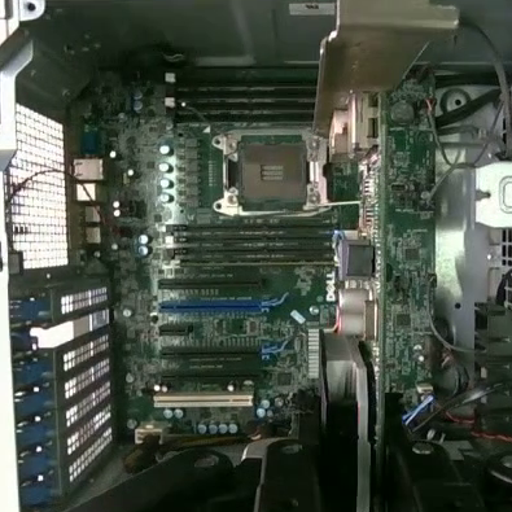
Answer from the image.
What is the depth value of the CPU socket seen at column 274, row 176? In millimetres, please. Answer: 444 mm
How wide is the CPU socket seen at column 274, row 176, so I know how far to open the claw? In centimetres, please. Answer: 8.5 cm
